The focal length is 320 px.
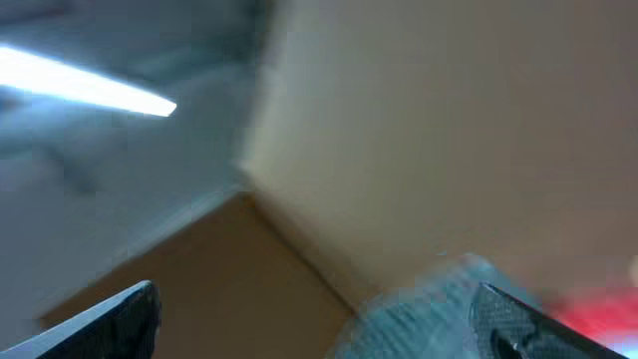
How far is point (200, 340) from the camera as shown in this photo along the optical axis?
33.47 inches

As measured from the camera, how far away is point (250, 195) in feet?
3.56

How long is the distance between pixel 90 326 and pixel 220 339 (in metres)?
0.92

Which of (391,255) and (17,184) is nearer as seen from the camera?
(391,255)

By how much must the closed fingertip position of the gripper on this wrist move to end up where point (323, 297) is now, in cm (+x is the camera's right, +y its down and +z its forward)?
(2.3, 33.5, 90.7)

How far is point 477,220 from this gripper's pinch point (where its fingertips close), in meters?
0.54

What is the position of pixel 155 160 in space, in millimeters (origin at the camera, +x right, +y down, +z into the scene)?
(-1266, -144, 2533)

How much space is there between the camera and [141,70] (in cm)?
212.7

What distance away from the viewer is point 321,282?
40.38 inches

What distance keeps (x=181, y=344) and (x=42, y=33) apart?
1872mm

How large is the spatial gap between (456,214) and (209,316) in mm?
699

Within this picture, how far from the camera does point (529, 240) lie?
508 mm

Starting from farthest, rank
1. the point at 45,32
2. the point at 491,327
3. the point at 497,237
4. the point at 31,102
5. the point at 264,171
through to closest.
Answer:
the point at 31,102 → the point at 45,32 → the point at 264,171 → the point at 497,237 → the point at 491,327

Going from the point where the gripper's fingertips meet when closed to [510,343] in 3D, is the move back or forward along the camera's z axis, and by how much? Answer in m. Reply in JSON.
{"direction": "back", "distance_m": 0.017}

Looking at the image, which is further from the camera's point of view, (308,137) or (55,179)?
(55,179)

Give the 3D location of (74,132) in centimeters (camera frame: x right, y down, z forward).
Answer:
(-168.2, -32.1, 222.9)

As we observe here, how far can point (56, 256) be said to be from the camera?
2.20 metres

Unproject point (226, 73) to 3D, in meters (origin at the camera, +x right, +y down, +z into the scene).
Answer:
(-0.777, -0.914, 2.807)

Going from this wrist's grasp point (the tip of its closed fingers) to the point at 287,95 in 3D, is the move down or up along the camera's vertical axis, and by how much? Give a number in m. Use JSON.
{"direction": "up", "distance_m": 0.225}

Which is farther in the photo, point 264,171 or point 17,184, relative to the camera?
point 17,184

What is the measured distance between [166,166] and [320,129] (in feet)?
7.25

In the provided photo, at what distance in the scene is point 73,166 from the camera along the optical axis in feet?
7.45

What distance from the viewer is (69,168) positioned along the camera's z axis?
2.24 meters

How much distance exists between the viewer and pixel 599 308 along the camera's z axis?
0.40 metres

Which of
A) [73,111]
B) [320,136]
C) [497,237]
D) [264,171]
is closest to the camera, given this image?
[497,237]

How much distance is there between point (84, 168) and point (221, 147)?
99.7 cm

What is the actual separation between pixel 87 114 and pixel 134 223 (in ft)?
2.79
